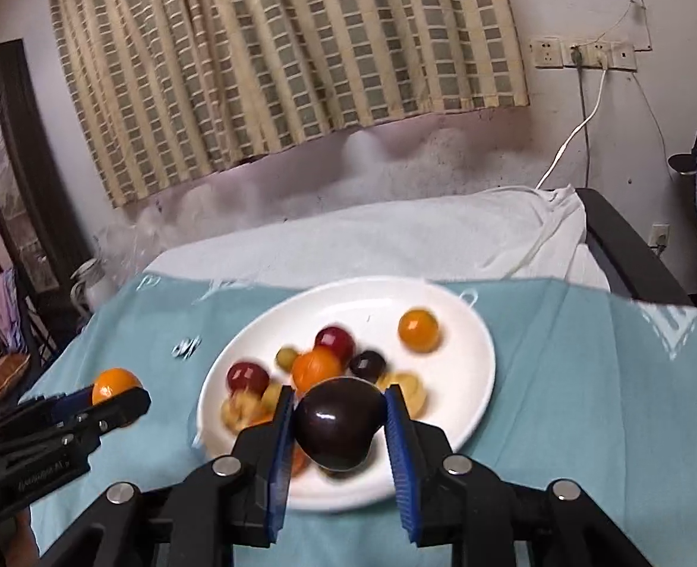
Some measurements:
Please report the distance between the lens and the plate located at <473, 392>. No need to be exact.
Around 10 inches

From the camera, how far is the orange located at <114, 383>? No need to be exact.
Around 7 inches

Along the viewing direction, how far away is the dark purple plum located at <340, 425>? No need to be exact.
Around 4 inches

Using depth, how far is the dark purple plum located at <340, 425> from the plate located at <473, 392>? No need to be exact.
Around 7 inches

camera to the point at <249, 74> distance pls
No need to be exact.
Around 31 inches

the point at <305, 226> vs the point at <359, 306>, which is further away
The point at <305, 226>

